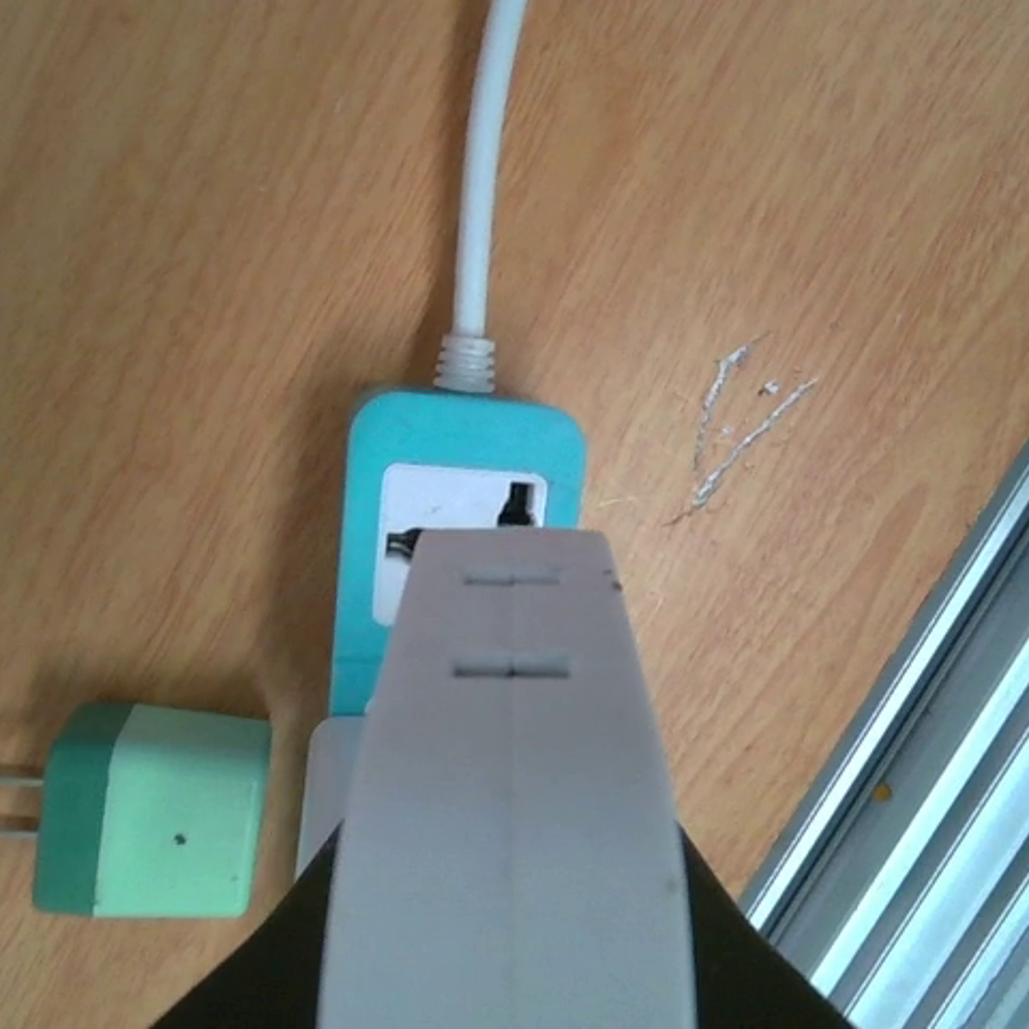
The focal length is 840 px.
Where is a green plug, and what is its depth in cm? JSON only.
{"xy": [153, 811], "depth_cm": 17.5}
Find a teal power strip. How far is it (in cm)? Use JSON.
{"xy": [468, 459], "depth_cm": 16.8}
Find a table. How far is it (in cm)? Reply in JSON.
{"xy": [80, 277], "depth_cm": 17.7}
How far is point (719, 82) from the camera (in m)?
0.193
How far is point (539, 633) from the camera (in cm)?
6.8
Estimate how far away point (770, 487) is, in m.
0.215
